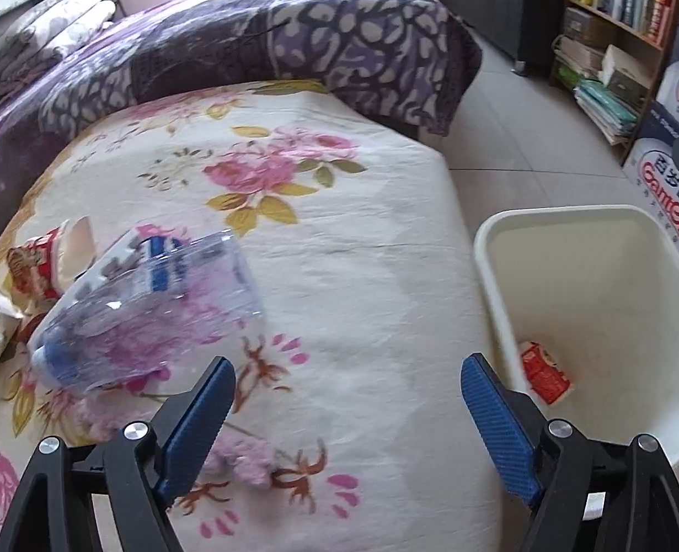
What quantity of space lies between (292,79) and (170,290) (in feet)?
1.20

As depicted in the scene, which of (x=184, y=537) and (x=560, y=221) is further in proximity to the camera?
(x=560, y=221)

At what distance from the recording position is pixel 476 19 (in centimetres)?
110.4

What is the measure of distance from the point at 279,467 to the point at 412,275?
14.3 cm

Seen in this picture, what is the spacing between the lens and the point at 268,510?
0.14 metres

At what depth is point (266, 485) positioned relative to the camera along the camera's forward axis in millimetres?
153

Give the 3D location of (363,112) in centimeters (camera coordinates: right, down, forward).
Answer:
(3.8, -26.4, 50.4)

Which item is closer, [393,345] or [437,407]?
[437,407]

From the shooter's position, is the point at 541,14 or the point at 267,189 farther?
the point at 541,14

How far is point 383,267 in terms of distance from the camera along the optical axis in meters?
0.22

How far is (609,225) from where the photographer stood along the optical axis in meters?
0.24

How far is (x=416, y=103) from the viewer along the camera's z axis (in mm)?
442

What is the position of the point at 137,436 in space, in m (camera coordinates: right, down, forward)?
(-0.051, 0.040, 0.067)

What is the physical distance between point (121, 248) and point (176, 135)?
0.630ft

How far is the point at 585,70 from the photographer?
2.248 feet

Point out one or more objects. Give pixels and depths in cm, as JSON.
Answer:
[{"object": "plastic bottle", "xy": [151, 316], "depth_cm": 21.9}, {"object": "bed", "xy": [356, 261], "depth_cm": 22.8}]

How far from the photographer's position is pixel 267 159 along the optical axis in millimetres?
297

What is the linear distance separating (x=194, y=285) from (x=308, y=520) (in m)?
0.17
